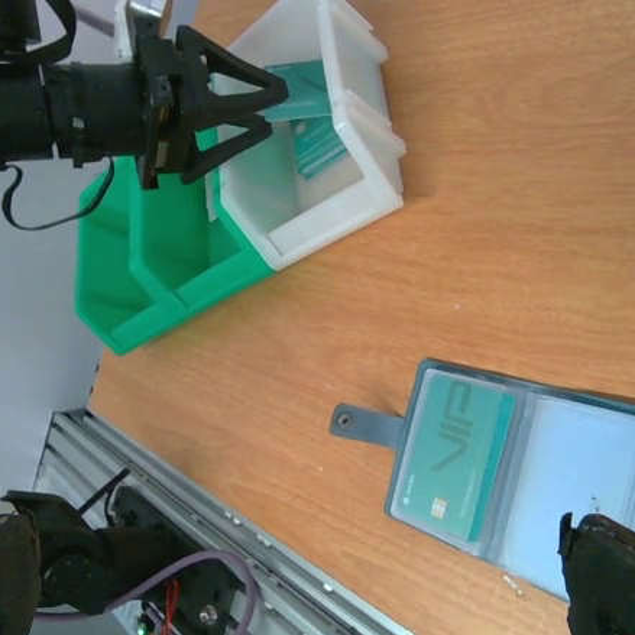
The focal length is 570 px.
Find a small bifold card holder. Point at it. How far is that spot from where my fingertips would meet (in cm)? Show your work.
Where the fingertips would meet: pixel (299, 544), depth ~ 9.5 cm
Small bifold card holder: pixel (499, 454), depth ~ 31.3 cm
Ahead = object depth - fingertip depth = 31.3 - 9.5 = 21.8 cm
Right of the fingertips ~ 11.2 cm
Down from the fingertips ~ 2.8 cm
Total distance = sqrt(ahead**2 + right**2 + down**2) = sqrt(21.8**2 + 11.2**2 + 2.8**2) = 24.7 cm
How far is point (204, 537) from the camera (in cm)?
48.9
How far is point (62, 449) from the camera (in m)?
0.715
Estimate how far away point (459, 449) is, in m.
0.329
